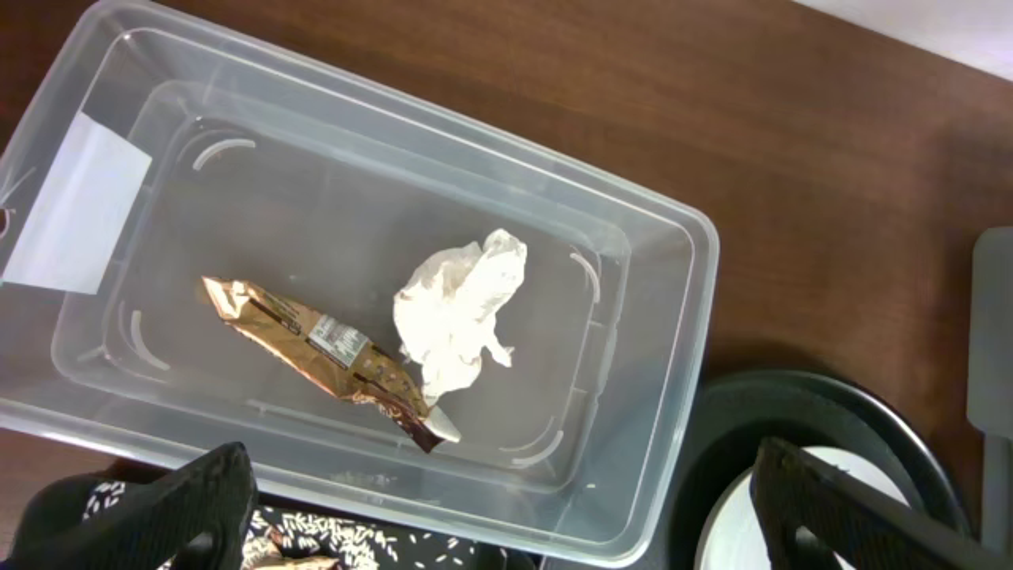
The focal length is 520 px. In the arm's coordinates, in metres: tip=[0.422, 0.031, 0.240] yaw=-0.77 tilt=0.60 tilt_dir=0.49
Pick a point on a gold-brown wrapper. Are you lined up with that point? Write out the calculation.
Gold-brown wrapper: pixel (325, 349)
Where the gripper would land if it went straight down: (431, 381)
Offset right in the image ≈ -0.062 m
Offset up in the image ≈ 0.019 m
Image right, in the arm's axes = (cos(yaw), sin(yaw)) = (cos(-0.77), sin(-0.77)) = (0.718, -0.696)
Image up, in the arm's axes = (-sin(yaw), cos(yaw)) = (0.696, 0.718)
Move = offset right × image right + offset up × image up = -0.062 × (0.718, -0.696) + 0.019 × (0.696, 0.718) = (-0.031, 0.057) m
New position = tip + move = (0.422, 0.031) + (-0.031, 0.057) = (0.391, 0.088) m
Length of the move = √((-0.031)² + 0.057²) = 0.065 m
Lined up (within 0.02 m)? 0.065 ≥ 0.02, so no
